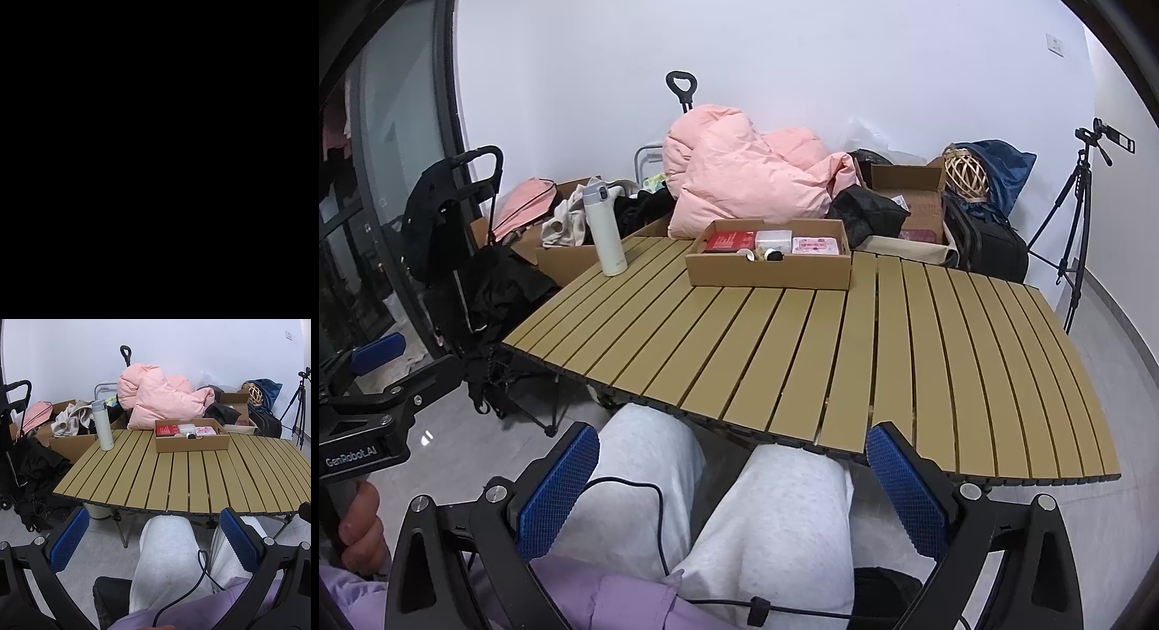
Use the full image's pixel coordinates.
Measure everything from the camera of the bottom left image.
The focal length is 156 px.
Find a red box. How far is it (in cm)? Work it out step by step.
Location: (166, 430)
Opposite edges: (155, 430), (178, 430)
Size in pixels = 178 − 155 = 23 px
Real size ≈ 10.9 cm
Depth = focal length × real size / size in pixels = 156 × 10.9 / 23 = 73.9 cm
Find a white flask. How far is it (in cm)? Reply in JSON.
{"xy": [102, 425], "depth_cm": 60.8}
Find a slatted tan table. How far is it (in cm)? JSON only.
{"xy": [180, 484], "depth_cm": 47.1}
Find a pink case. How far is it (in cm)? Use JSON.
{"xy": [205, 430], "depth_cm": 72.8}
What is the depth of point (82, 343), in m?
0.969
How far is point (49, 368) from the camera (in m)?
1.100
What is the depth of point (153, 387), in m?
0.733
